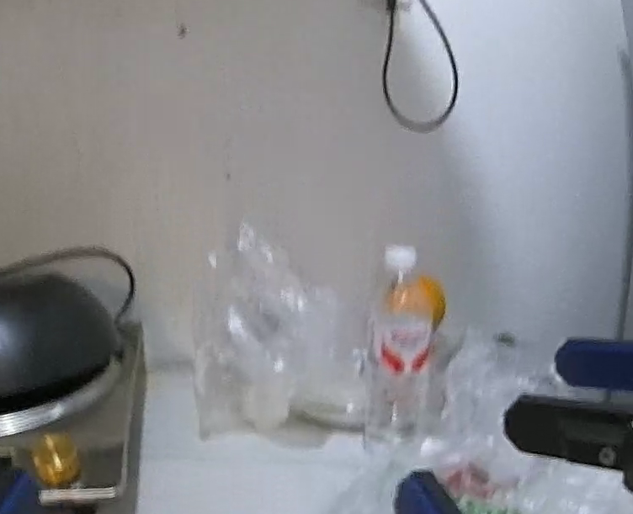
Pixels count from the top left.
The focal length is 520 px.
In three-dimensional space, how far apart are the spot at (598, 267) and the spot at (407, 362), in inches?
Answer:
27.3 in
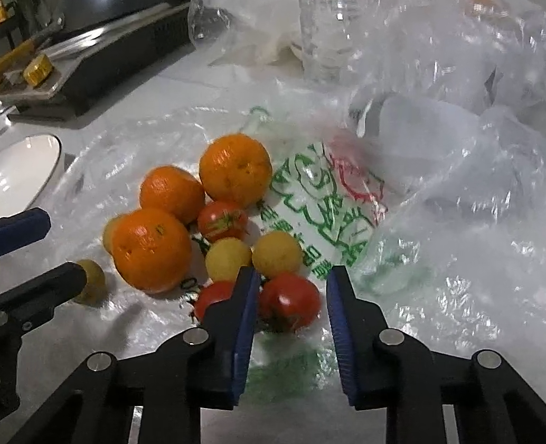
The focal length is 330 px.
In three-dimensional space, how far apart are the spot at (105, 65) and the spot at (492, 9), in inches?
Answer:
16.3 in
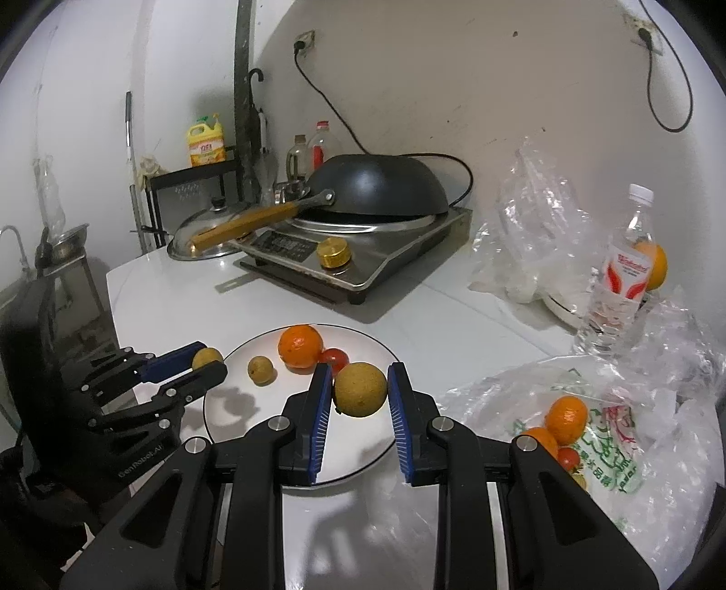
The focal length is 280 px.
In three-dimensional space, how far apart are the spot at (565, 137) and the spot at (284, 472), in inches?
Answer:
26.3 in
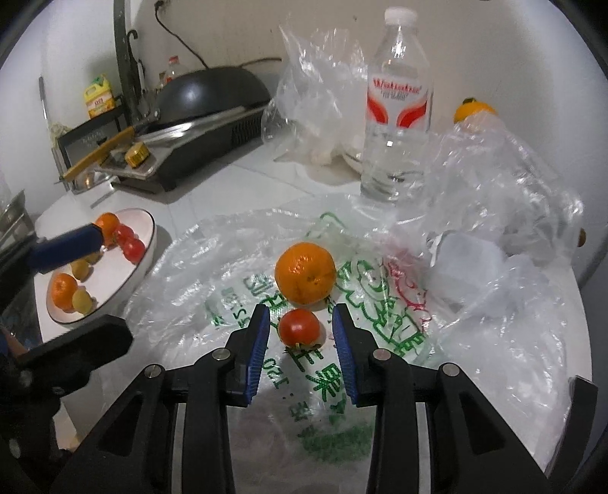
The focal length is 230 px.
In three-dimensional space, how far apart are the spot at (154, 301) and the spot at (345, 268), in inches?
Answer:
6.2 in
